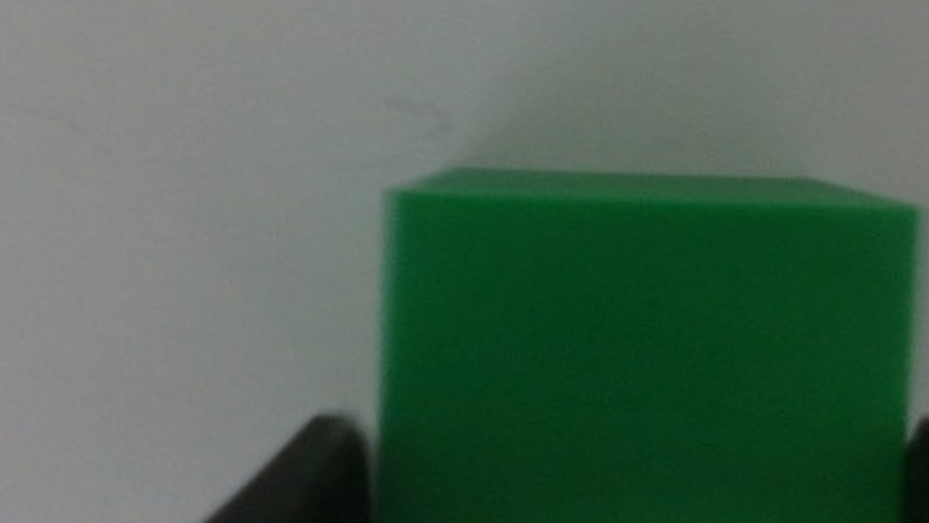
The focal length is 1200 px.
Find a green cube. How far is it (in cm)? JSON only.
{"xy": [648, 322], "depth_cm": 11.2}
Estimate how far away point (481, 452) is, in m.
0.11
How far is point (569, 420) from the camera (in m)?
0.11
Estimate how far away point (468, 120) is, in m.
0.17
